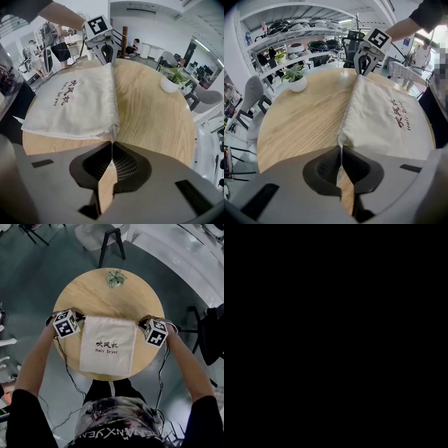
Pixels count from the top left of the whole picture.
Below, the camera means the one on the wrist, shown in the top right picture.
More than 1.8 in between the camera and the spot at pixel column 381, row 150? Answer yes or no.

yes

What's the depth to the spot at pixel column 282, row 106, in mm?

It's roughly 167 mm from the lens.

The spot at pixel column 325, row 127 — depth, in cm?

I'd estimate 12.9 cm.

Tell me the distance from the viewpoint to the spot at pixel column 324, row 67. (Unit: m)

Roughly 1.535 m.

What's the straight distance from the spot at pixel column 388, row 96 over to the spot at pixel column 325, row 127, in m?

approx 0.219 m

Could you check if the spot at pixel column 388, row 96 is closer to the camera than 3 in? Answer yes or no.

no

